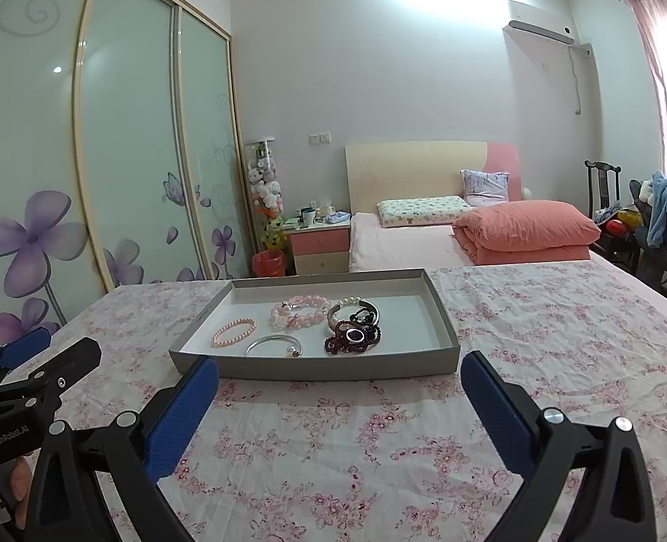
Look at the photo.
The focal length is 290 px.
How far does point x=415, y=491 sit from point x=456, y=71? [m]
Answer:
2.64
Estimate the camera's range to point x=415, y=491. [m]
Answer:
0.16
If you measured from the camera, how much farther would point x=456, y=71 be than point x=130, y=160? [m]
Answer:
0.79
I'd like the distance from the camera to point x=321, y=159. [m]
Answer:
2.24
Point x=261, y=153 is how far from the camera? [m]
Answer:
2.06
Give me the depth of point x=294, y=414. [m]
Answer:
0.25
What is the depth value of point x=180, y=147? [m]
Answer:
1.43
